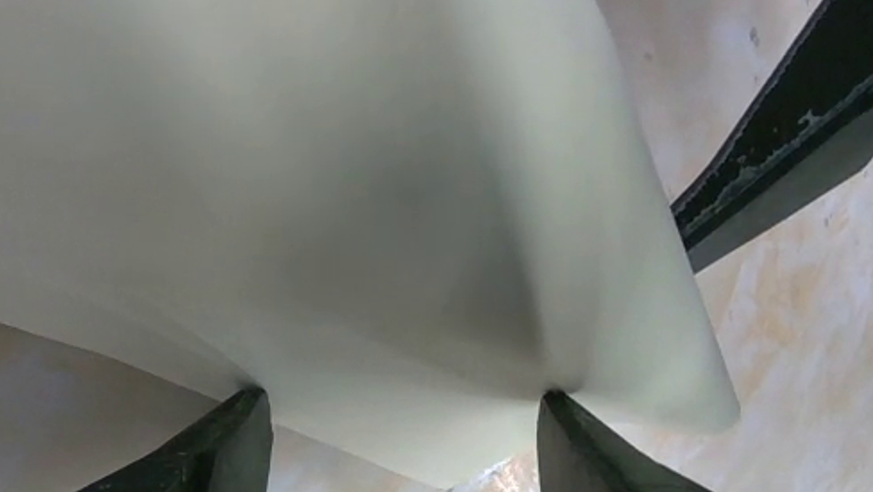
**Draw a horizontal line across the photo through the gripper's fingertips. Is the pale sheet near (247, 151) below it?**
no

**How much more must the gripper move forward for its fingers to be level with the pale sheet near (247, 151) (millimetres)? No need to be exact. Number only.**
23

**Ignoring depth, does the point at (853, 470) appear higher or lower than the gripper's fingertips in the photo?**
lower

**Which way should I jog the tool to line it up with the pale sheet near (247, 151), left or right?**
left

